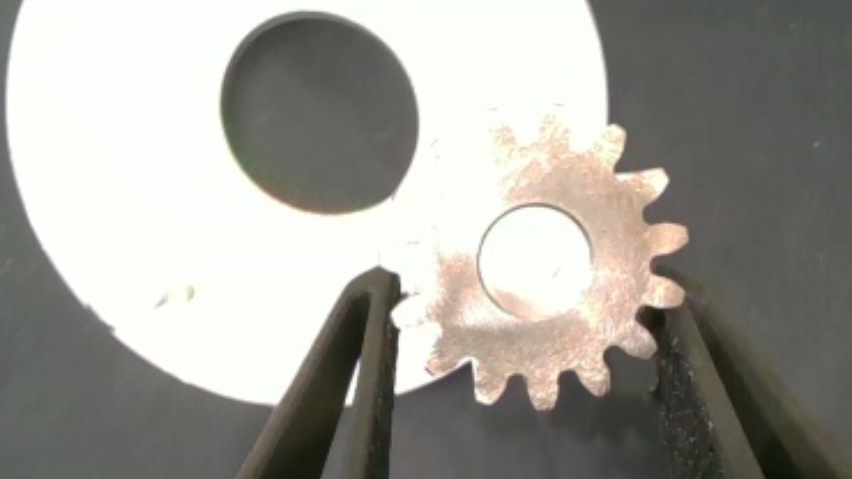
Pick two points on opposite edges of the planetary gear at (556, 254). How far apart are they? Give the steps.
Physical span ≈ 4.2 cm
Opposite edges: (478, 397), (623, 132)
Apparent span = √((623 - 478)² + (397 - 132)²) = 302 px
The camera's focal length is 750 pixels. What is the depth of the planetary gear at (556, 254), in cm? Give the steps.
Distance = focal length · physical span / apparent span = 750 · 4.2 / 302 = 10.4 cm
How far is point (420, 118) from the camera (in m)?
0.18
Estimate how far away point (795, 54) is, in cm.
19.6
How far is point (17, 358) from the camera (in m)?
0.18
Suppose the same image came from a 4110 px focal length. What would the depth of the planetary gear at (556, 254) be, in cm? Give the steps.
Distance = focal length · physical span / apparent span = 4110 · 4.2 / 302 = 57.2 cm
